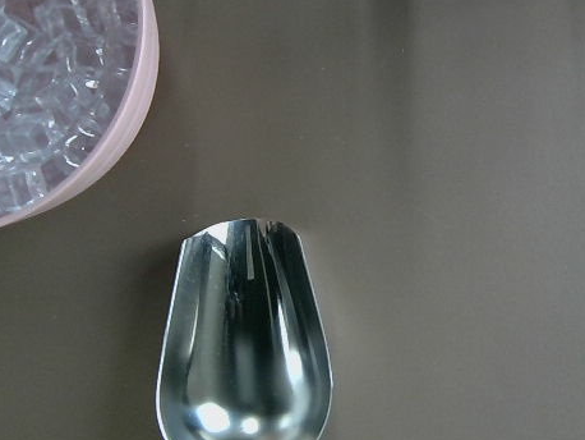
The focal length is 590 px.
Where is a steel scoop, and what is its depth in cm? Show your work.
Pixel: (244, 371)
Edges: (162, 360), (331, 386)
Size in the image = √((331 − 162)² + (386 − 360)²) = 171 px
Physical size ≈ 9.5 cm
Distance from the camera = focal length × physical size / size in the image = 590 × 9.5 / 171 = 32.8 cm
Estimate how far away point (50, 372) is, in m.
0.362
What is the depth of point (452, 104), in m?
0.362
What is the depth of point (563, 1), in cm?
36.3
